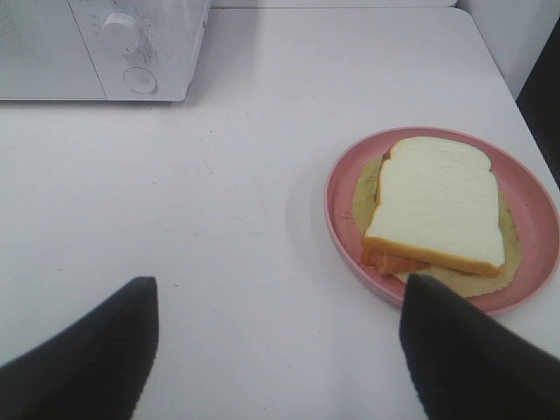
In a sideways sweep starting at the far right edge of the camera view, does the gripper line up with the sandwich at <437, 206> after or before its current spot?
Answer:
before
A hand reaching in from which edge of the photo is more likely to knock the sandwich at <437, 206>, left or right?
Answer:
right
